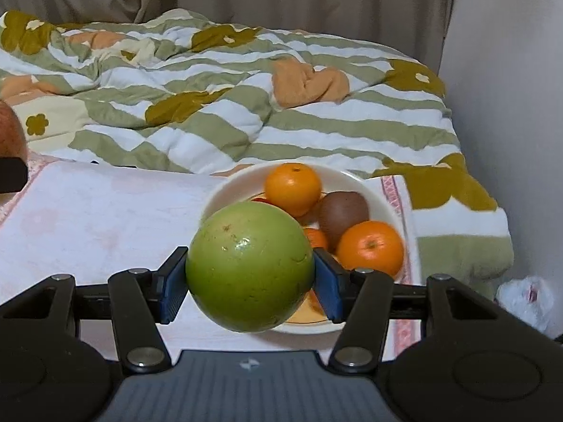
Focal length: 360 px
- In the camera view, does sliding the kiwi @ (342,209) toward the round green fruit @ (249,264) mean moving it left or right?
- Left
- Is the claim 'the kiwi @ (342,209) is nearer the camera than the round green fruit @ (249,264)' true?
- No
- If the round green fruit @ (249,264) and the kiwi @ (342,209) were towed in a line straight toward the camera, would the kiwi @ (342,209) be in front?
- No
- Picture this frame reflected across its vertical center line. On which side of the kiwi @ (342,209), right or left, does the round green fruit @ (249,264) land?
- Right
